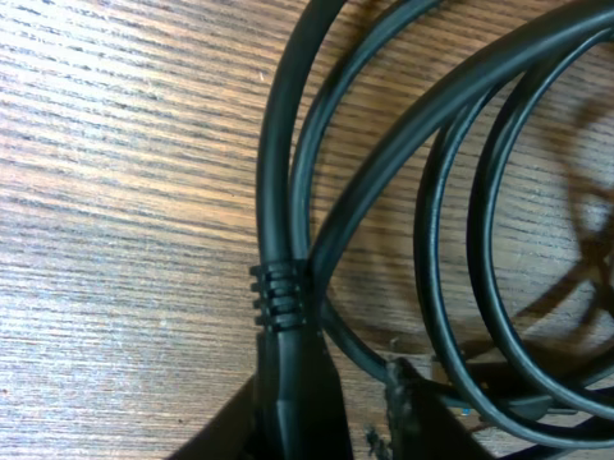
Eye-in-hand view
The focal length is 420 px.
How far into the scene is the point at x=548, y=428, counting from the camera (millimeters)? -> 111
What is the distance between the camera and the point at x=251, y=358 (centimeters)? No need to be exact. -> 12
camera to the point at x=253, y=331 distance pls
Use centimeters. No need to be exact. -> 11
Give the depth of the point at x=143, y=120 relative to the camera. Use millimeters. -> 98
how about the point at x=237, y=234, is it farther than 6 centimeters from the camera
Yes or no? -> yes
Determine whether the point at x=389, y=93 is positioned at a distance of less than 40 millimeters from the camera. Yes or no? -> no
